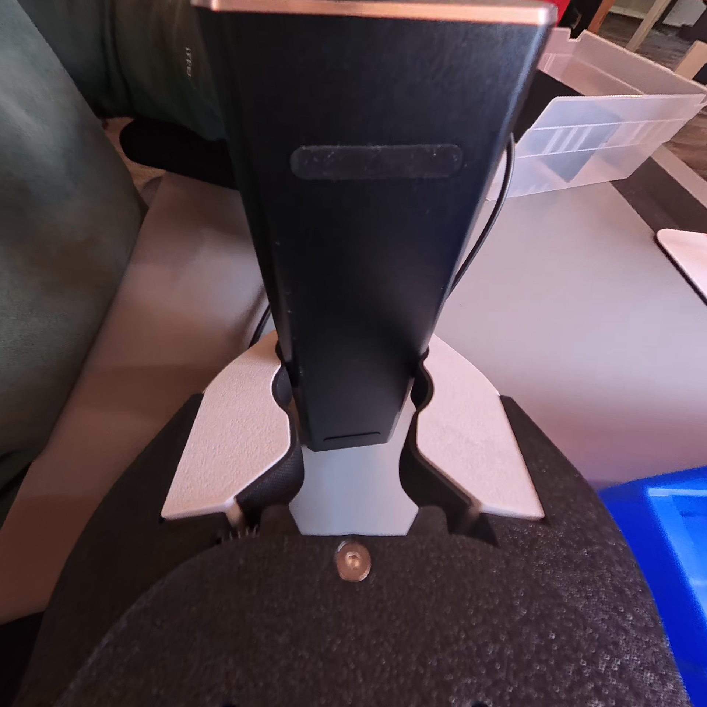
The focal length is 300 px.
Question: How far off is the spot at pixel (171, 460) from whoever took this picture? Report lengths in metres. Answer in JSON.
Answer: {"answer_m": 0.071}

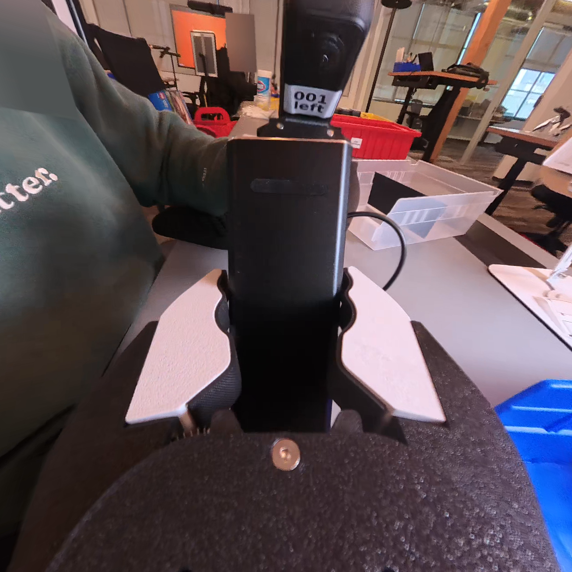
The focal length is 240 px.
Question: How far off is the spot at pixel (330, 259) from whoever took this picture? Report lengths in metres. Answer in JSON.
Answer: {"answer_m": 0.099}

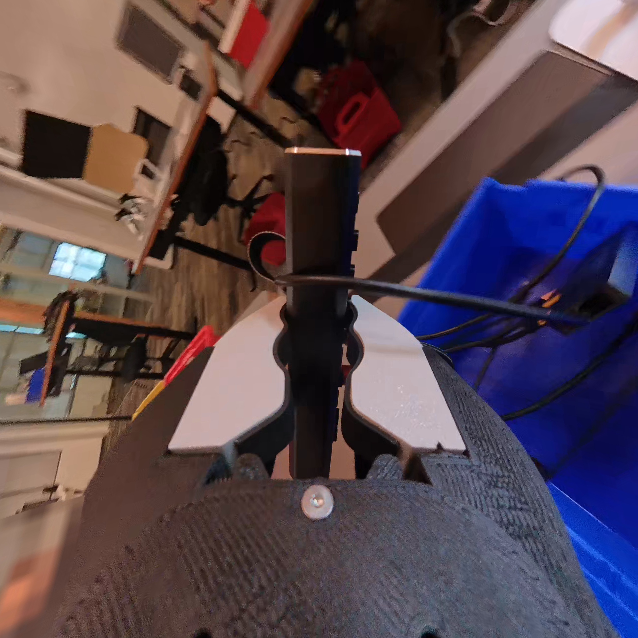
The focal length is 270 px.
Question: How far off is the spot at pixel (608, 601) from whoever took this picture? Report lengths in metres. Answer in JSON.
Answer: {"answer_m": 0.147}

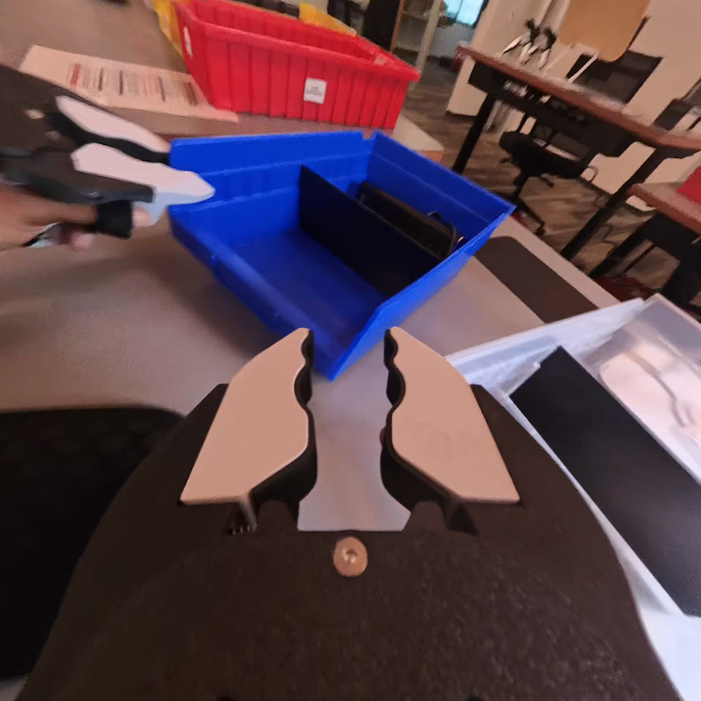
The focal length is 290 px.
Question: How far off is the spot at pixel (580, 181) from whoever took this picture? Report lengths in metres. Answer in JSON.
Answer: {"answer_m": 3.740}

